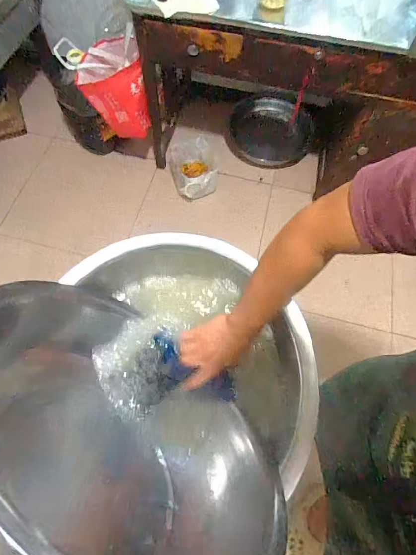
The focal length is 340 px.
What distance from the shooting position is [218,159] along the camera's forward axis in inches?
62.35

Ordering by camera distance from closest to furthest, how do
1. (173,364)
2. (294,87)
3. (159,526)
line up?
(159,526), (173,364), (294,87)

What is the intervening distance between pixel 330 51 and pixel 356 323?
1.02m

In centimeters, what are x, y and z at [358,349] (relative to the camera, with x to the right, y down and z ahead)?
(61.6, 28.6, 143.3)

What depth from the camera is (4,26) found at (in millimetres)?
1269

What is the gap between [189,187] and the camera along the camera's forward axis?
59.95 inches

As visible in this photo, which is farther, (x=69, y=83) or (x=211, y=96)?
(x=69, y=83)

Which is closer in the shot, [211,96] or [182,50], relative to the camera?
[182,50]

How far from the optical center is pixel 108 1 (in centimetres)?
136.8

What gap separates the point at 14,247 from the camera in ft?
5.38

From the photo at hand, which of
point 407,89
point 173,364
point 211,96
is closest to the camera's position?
point 173,364

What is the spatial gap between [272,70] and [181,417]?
3.473 ft

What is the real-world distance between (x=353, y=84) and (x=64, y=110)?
1293mm

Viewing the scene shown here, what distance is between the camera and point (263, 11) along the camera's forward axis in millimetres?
895

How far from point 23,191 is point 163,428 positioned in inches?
61.11

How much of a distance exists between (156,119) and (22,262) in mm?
1012

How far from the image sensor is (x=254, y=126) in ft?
4.45

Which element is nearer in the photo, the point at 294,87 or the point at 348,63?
the point at 348,63

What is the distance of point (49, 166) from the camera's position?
1668 mm

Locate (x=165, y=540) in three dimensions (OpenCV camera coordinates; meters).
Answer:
(-0.056, 0.339, 0.494)

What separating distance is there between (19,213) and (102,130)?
64.1 cm

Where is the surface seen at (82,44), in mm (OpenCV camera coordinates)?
(-698, -1292, 1733)

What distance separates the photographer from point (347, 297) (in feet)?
4.68
